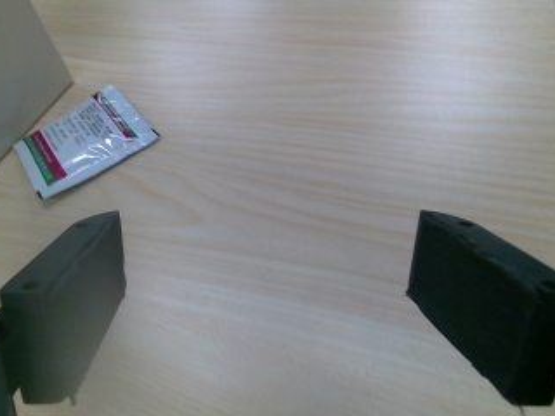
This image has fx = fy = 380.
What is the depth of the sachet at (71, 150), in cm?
24.8
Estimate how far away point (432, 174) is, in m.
0.206
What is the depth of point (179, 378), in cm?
16.5
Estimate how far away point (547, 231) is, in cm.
18.0
